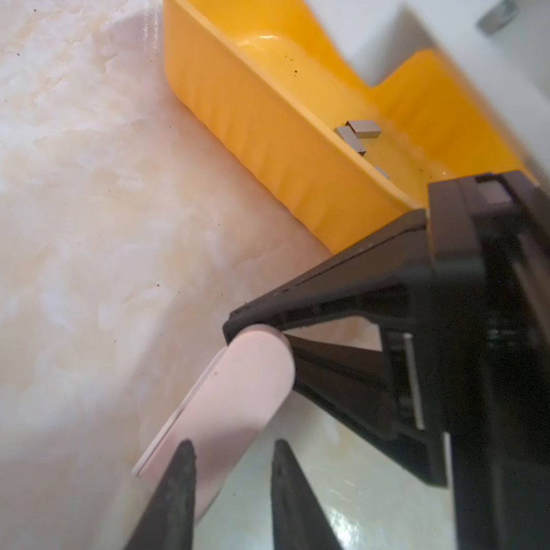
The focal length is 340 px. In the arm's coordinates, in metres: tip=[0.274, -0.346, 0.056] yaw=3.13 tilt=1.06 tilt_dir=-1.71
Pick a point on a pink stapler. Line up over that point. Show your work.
Pink stapler: pixel (231, 381)
Spot straight below the gripper: (220, 464)
Offset right in the image ~ 0.002 m
Offset up in the image ~ 0.022 m
Image right, in the arm's axes = (cos(yaw), sin(yaw)) = (cos(3.13), sin(3.13)) = (-1.000, 0.012)
Image up, in the arm's axes = (-sin(yaw), cos(yaw)) = (-0.012, -1.000)
Move = offset right * image right + offset up * image up = 0.002 * (-1.000, 0.012) + 0.022 * (-0.012, -1.000) = (-0.002, -0.022) m
Target = tip + move = (0.274, -0.346) + (-0.002, -0.022) = (0.272, -0.368) m
Length of the move = sqrt((-0.002)**2 + (-0.022)**2) = 0.022 m
Already lined up (within 0.02 m)? 0.022 >= 0.02, so no
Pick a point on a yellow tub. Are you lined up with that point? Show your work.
Yellow tub: pixel (259, 118)
Spot straight below the gripper: (220, 464)
Offset right in the image ~ 0.017 m
Offset up in the image ~ 0.149 m
Image right, in the arm's axes = (cos(yaw), sin(yaw)) = (cos(3.13), sin(3.13)) = (-1.000, 0.012)
Image up, in the arm's axes = (-sin(yaw), cos(yaw)) = (-0.012, -1.000)
Move = offset right * image right + offset up * image up = 0.017 * (-1.000, 0.012) + 0.149 * (-0.012, -1.000) = (-0.019, -0.149) m
Target = tip + move = (0.274, -0.346) + (-0.019, -0.149) = (0.255, -0.495) m
Length of the move = sqrt((-0.019)**2 + (-0.149)**2) = 0.150 m
Lined up (within 0.02 m)? 0.150 >= 0.02, so no
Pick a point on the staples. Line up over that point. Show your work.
Staples: pixel (363, 128)
Spot straight below the gripper: (220, 464)
Offset right in the image ~ 0.115 m
Offset up in the image ~ 0.215 m
Image right, in the arm's axes = (cos(yaw), sin(yaw)) = (cos(3.13), sin(3.13)) = (-1.000, 0.012)
Image up, in the arm's axes = (-sin(yaw), cos(yaw)) = (-0.012, -1.000)
Move = offset right * image right + offset up * image up = 0.115 * (-1.000, 0.012) + 0.215 * (-0.012, -1.000) = (-0.118, -0.214) m
Target = tip + move = (0.274, -0.346) + (-0.118, -0.214) = (0.156, -0.560) m
Length of the move = sqrt((-0.118)**2 + (-0.214)**2) = 0.244 m
Already lined up (within 0.02 m)? 0.244 >= 0.02, so no
